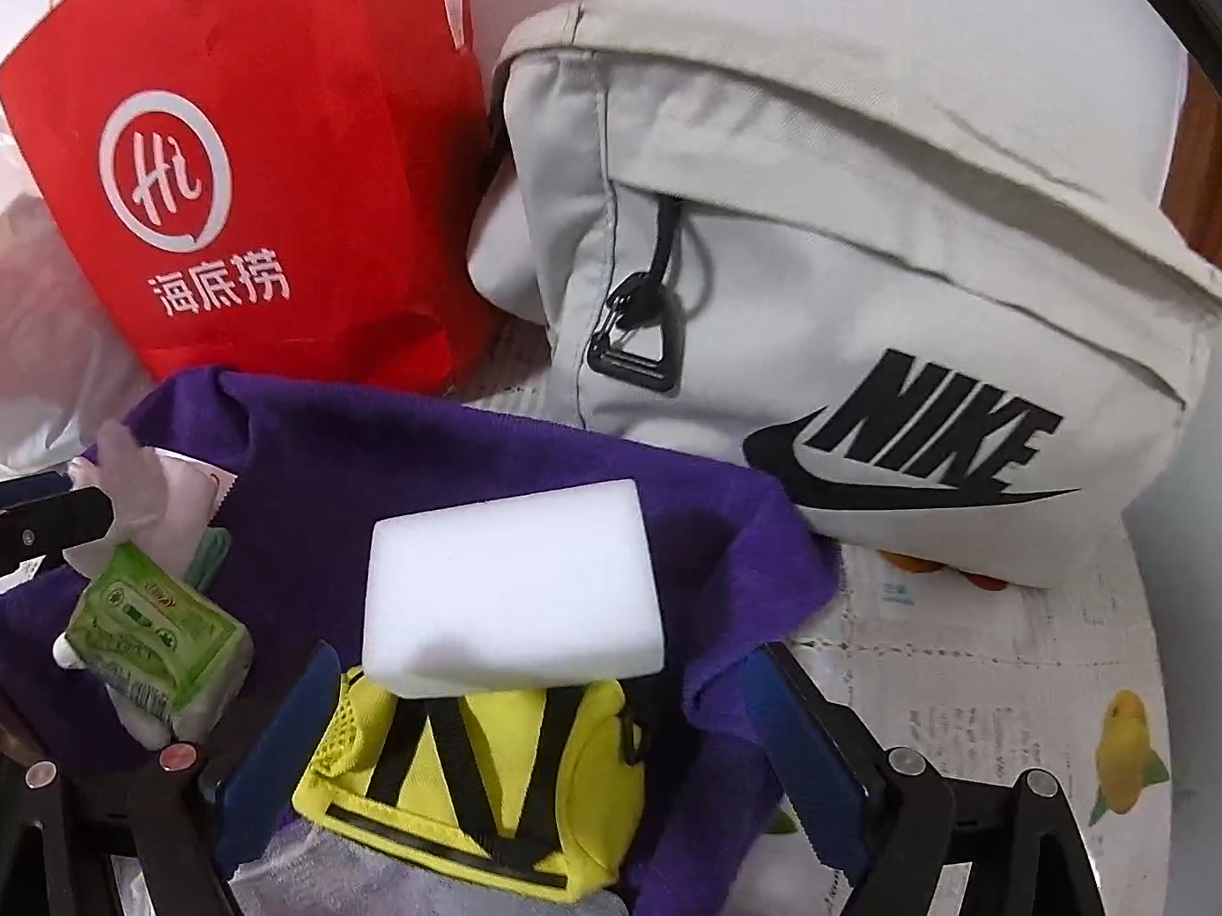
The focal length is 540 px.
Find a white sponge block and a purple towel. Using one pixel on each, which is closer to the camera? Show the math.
White sponge block: pixel (514, 586), depth ≈ 14.0 cm
Purple towel: pixel (444, 445), depth ≈ 22.7 cm
Depths: 14.0 < 22.7
Closer to the camera: white sponge block
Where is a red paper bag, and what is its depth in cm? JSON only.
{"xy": [268, 163], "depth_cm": 16.3}
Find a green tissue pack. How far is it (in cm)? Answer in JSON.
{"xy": [153, 630], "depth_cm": 15.8}
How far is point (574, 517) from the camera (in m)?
0.149
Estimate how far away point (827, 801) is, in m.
0.068
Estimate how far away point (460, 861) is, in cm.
13.2
